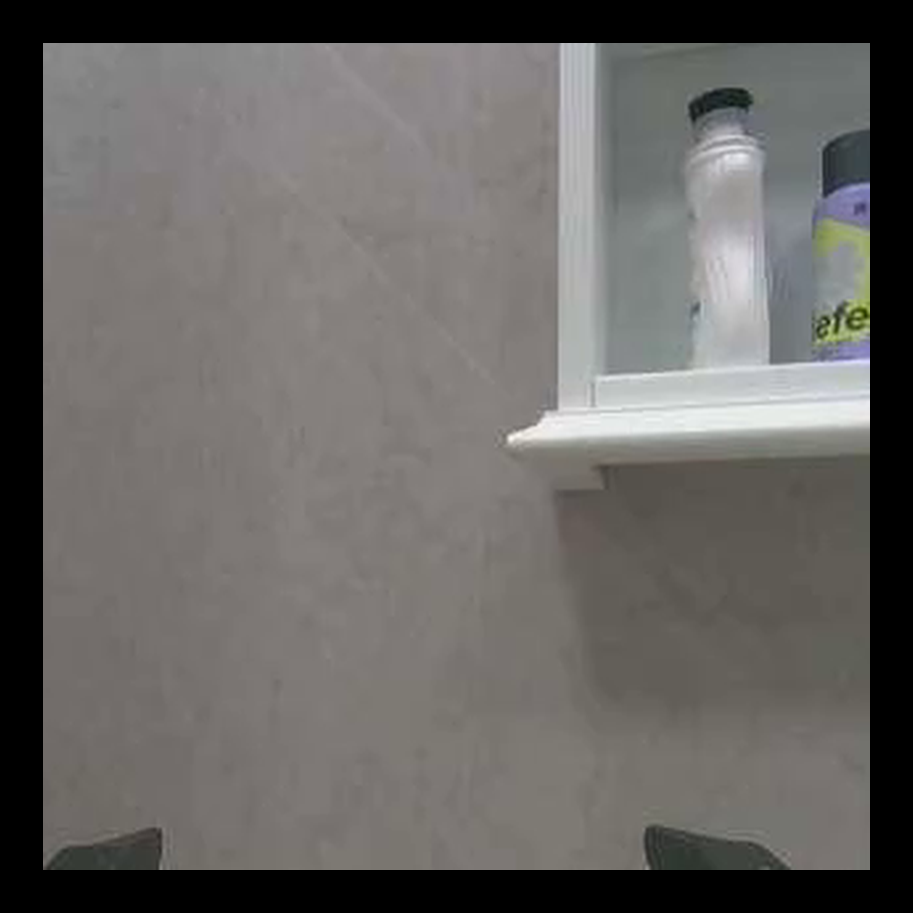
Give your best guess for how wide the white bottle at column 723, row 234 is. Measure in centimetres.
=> 3.6
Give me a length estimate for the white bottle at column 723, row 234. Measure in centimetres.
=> 14.0
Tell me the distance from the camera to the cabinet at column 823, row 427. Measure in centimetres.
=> 45.2
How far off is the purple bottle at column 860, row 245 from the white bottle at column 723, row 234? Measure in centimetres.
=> 6.3
